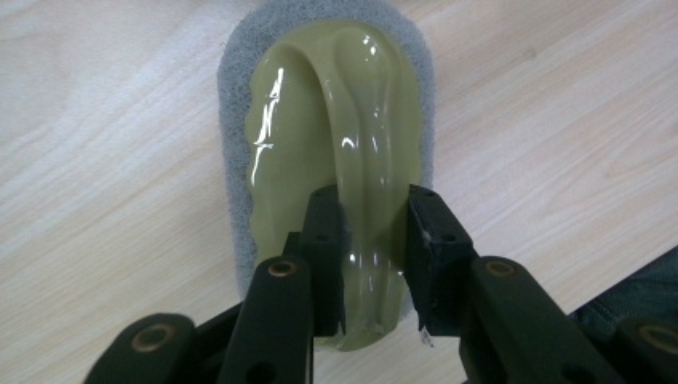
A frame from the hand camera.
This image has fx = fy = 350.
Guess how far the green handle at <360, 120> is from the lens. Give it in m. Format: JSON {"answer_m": 0.094}
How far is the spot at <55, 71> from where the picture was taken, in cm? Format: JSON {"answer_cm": 13.0}
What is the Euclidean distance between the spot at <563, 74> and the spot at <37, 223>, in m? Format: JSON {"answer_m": 0.246}
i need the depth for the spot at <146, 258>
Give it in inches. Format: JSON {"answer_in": 6.1}
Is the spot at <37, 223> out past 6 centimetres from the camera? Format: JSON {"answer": true}
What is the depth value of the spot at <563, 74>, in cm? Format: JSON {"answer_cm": 16.7}
